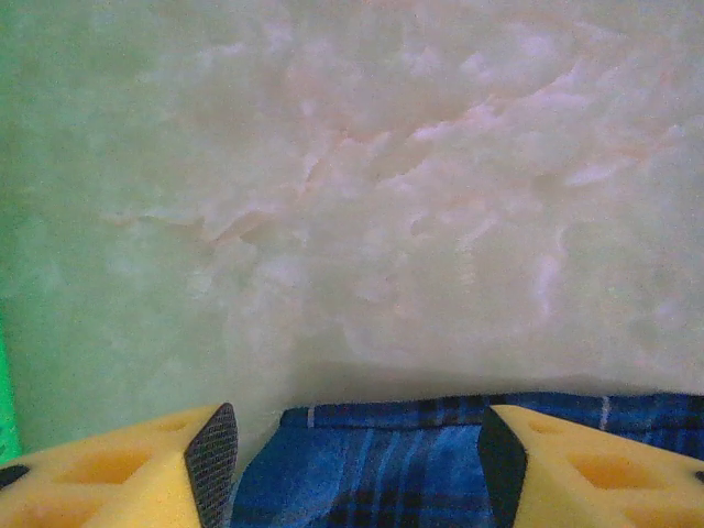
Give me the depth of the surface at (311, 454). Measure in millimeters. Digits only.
172

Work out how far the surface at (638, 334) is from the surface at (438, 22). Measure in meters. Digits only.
0.162

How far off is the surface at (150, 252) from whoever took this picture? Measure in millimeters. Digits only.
179

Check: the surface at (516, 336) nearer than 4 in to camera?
no

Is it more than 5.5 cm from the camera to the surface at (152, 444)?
yes

